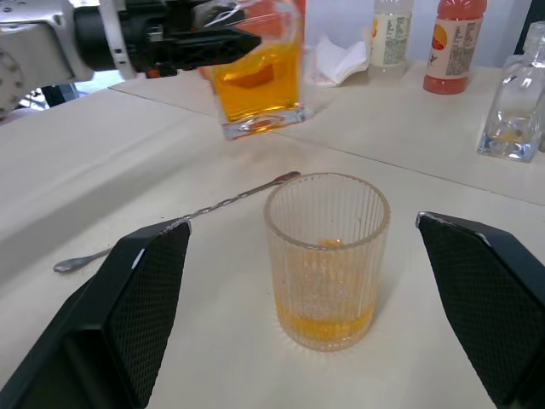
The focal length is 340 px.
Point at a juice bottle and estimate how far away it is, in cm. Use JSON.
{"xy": [458, 21], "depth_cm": 45.8}
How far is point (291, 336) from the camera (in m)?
0.22
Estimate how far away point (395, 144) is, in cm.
40.6
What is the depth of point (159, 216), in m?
0.33
